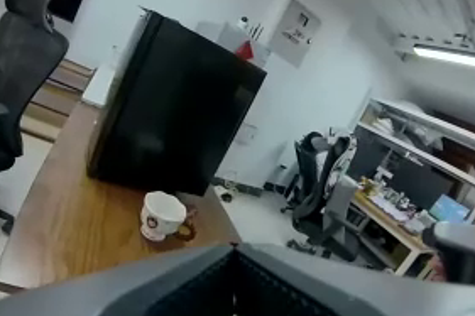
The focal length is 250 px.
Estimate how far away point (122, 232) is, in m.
0.543
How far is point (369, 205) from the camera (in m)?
2.030
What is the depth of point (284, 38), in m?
2.460
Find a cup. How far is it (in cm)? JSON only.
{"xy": [164, 218], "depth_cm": 53.5}
